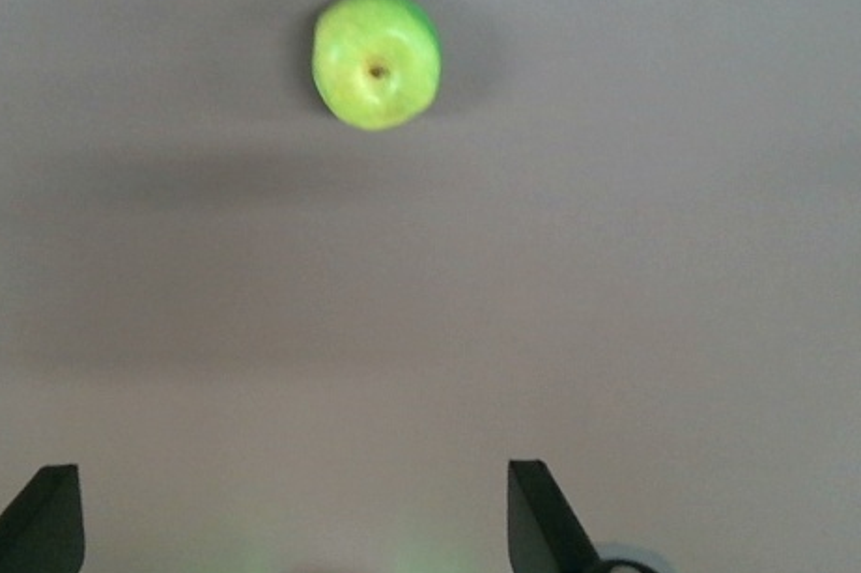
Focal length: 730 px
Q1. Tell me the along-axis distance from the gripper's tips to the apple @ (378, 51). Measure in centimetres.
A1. ~24.8 centimetres

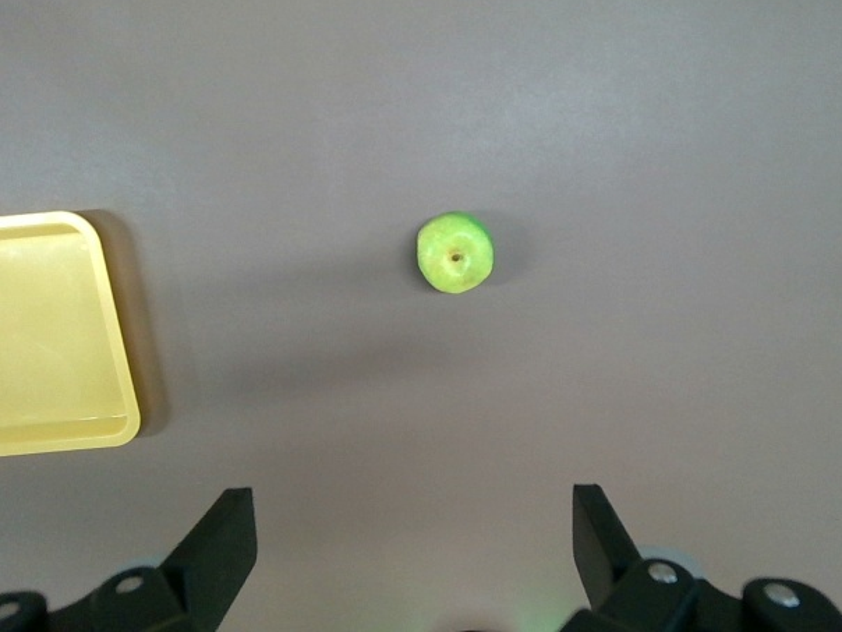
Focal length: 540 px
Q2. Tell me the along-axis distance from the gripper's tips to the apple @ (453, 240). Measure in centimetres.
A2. ~35.3 centimetres

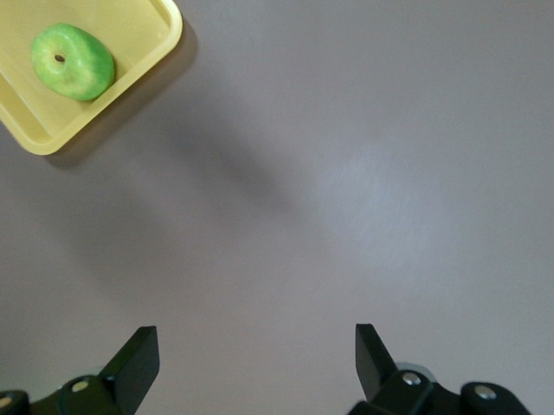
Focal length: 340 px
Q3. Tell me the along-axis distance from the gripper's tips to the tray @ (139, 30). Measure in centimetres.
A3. ~28.5 centimetres

